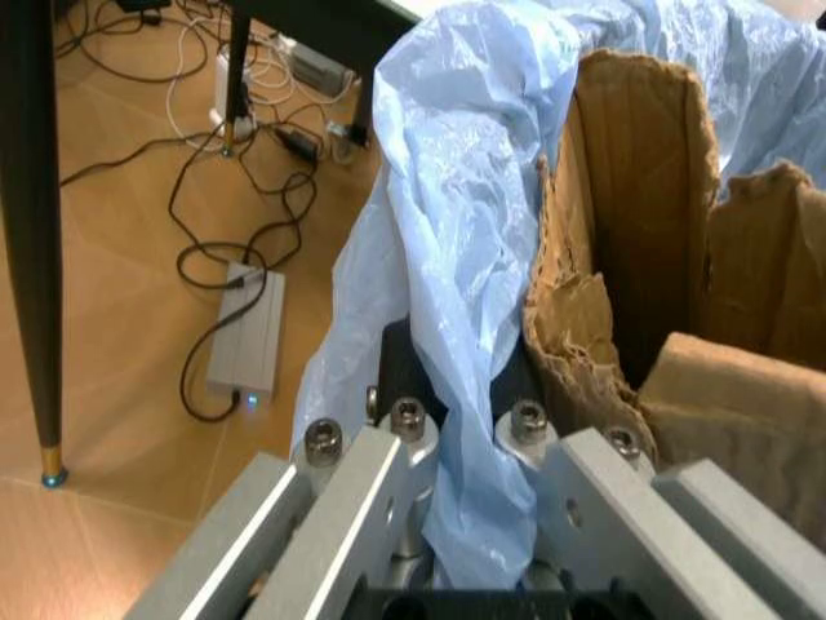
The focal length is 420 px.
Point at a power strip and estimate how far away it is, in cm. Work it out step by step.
Location: (245, 339)
Edges: (222, 324), (279, 333)
Apparent size = sqrt((279 - 222)**2 + (333 - 324)**2) = 58 px
Physical size ~ 12.3 cm
Distance = focal length * physical size / apparent size = 420 * 12.3 / 58 = 89.1 cm
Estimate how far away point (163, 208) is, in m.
1.046
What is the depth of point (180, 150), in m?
1.152
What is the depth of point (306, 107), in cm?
144.4
